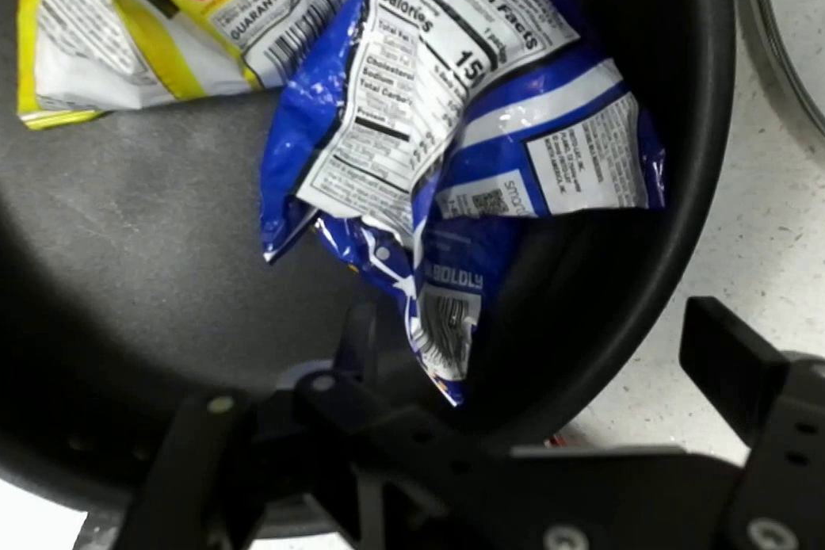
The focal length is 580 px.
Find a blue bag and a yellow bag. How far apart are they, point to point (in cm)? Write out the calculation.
Blue bag: at (417, 114), depth ≈ 17.3 cm
Yellow bag: at (169, 51), depth ≈ 16.7 cm
Gap in the image plane ≈ 7.3 cm
Depth gap = 17.3 − 16.7 = 0.6 cm
Straight-line distance = √(gap in the image plane² + depth gap²) = √(7.3² + 0.6²) = 7.3 cm
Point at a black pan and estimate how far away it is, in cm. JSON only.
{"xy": [147, 217], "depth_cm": 21.8}
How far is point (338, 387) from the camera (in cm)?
11.0
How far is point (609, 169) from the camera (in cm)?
17.8
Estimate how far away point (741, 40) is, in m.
0.233
